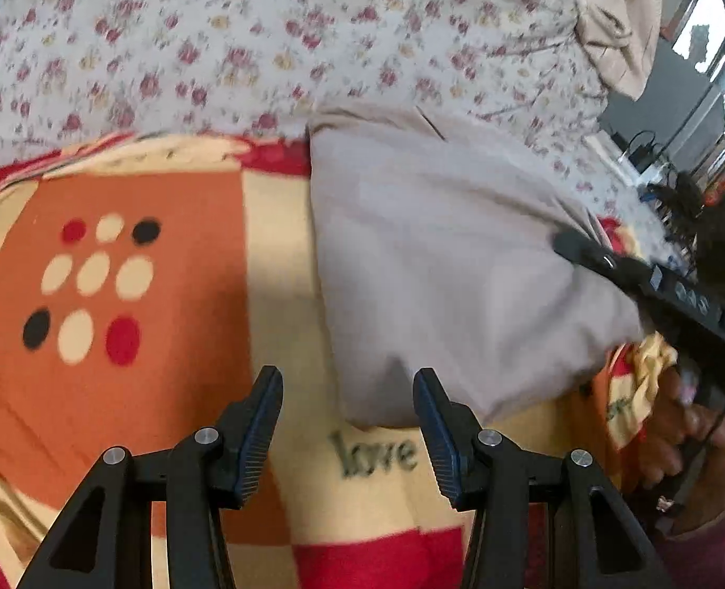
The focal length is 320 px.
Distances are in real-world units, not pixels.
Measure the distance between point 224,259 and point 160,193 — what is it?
0.119 metres

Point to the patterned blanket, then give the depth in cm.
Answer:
(105,385), 14.4 cm

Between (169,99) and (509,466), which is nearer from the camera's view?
(509,466)

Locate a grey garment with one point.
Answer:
[447, 269]

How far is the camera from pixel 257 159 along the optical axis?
0.340 metres

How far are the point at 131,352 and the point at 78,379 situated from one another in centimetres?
4.3

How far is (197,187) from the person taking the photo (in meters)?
0.279

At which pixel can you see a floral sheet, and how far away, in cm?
(246,49), 28.9 cm

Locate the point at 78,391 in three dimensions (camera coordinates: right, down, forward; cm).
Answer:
(-17.1, 5.9, 13.4)

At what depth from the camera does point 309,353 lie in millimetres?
207

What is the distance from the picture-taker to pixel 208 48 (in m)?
0.271

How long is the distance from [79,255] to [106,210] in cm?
6.1

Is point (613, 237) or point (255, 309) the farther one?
point (613, 237)

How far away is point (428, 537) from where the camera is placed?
0.157 metres

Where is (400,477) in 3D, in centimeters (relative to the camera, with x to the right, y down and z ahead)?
(2.4, 11.2, 17.5)

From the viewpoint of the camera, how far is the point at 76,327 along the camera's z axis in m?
0.154

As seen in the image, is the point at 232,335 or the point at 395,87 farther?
the point at 395,87

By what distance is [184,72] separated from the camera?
0.895 feet

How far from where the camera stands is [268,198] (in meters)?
0.291

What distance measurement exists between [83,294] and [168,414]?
11.5cm
